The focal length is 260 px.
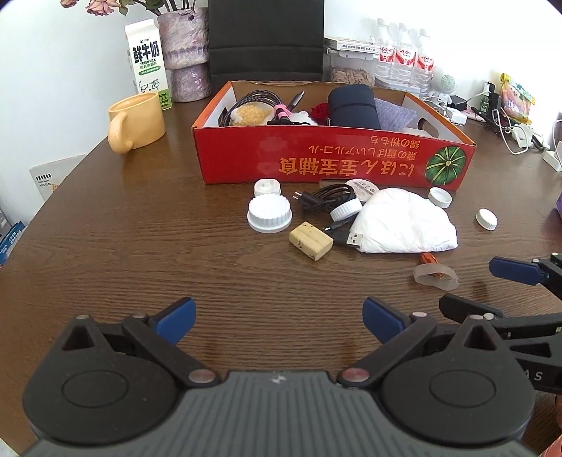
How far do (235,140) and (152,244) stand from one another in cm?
12.9

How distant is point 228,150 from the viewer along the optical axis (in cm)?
25.6

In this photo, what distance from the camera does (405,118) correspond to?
1.007ft

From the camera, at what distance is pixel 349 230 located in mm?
230

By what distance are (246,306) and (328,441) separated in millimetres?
149

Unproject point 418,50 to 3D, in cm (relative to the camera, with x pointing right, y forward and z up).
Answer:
(36.5, 48.9, 48.2)

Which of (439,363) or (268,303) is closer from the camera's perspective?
(439,363)

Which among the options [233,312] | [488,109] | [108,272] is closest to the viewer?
[233,312]

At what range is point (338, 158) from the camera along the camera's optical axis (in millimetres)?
262

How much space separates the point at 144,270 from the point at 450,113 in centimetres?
69.8

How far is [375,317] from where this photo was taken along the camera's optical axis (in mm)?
119

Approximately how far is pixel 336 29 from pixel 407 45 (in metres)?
0.19

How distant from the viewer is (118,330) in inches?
3.19

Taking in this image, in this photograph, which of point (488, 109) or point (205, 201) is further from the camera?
point (488, 109)

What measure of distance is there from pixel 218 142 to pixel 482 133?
662 mm

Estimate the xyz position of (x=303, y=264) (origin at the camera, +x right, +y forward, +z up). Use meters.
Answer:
(0.019, 0.209, -0.024)

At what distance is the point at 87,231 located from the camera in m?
0.24

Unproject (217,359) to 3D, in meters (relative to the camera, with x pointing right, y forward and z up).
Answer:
(-0.040, 0.154, -0.081)

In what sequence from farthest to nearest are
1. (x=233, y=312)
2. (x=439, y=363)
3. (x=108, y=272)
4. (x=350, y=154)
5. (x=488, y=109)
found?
(x=488, y=109) > (x=350, y=154) > (x=108, y=272) > (x=233, y=312) > (x=439, y=363)

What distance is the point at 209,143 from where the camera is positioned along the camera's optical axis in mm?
249

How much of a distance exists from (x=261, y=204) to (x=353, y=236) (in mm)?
87

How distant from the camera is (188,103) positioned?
541 mm

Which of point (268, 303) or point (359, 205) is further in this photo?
point (359, 205)
